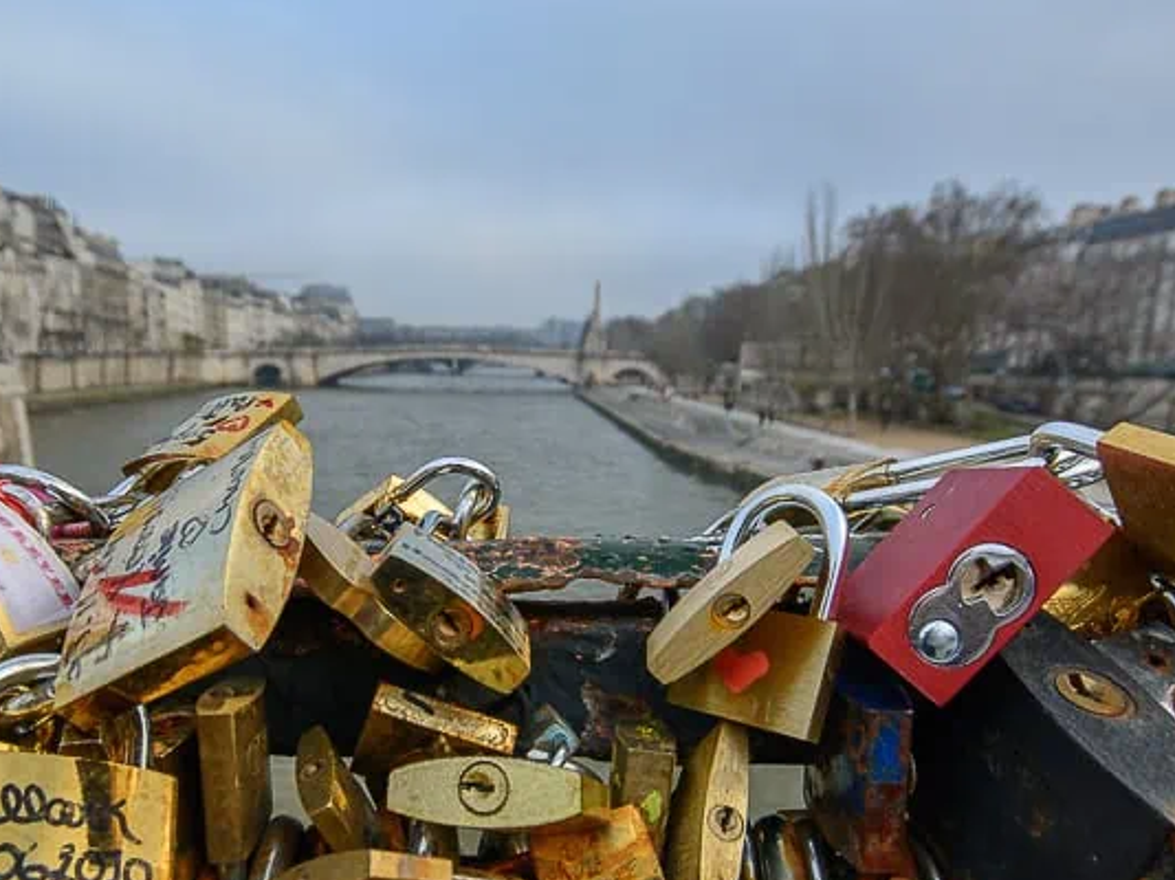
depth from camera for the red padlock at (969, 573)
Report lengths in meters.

0.206 m

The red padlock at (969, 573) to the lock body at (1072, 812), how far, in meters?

0.043 m

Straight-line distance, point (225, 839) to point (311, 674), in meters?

0.051 m

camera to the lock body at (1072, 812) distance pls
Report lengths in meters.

0.202 m

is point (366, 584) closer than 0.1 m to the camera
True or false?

false

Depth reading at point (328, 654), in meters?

0.270 m

